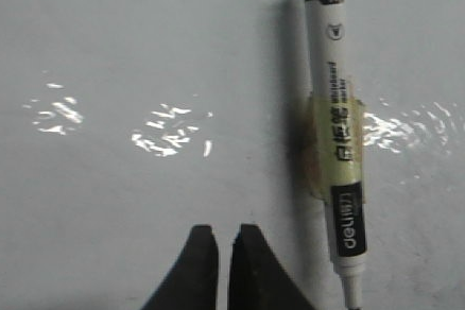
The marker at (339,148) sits 4 inches from the gripper's fingertips.
